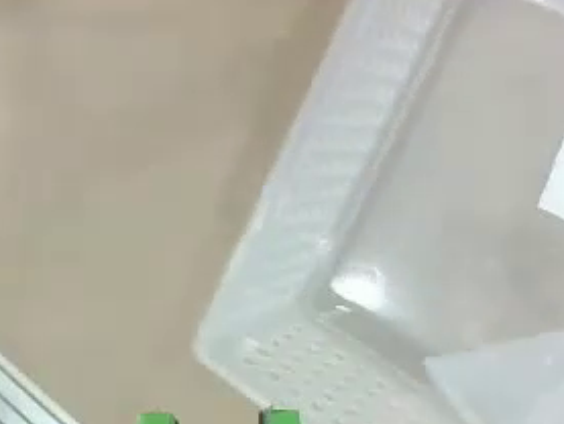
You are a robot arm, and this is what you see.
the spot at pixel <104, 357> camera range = 17.4 in.
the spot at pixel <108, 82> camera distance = 16.4 in.
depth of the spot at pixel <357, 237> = 14.3 in.
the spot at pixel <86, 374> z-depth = 17.7 in.
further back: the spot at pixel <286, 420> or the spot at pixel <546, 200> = The spot at pixel <546, 200>.
